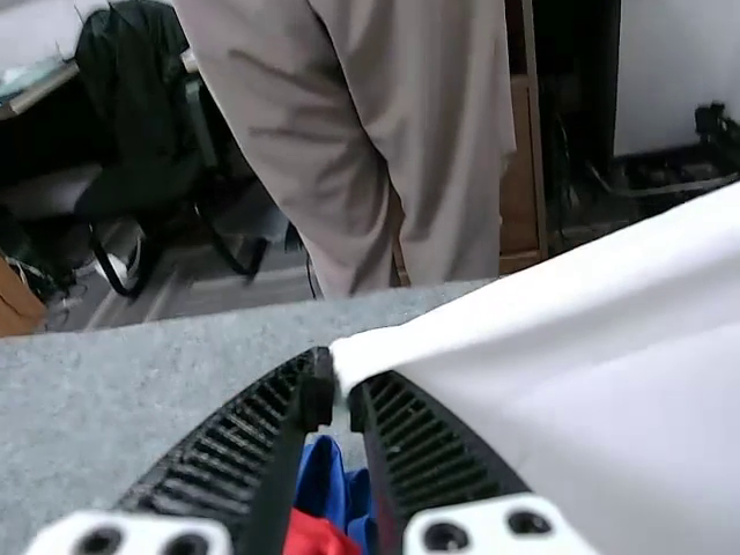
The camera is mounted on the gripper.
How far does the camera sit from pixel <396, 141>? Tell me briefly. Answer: 639 millimeters from the camera.
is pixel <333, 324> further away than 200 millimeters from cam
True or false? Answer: True
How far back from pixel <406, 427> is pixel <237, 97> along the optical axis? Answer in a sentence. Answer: Pixel <237, 97> is farther by 519 millimeters.
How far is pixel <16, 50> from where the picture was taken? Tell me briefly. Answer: Maybe 1621 millimeters.
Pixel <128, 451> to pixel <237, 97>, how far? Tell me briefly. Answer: Close to 414 millimeters.
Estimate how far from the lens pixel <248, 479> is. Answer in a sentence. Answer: I'd say 86 millimeters.
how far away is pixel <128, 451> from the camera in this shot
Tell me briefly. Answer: Around 368 millimeters.
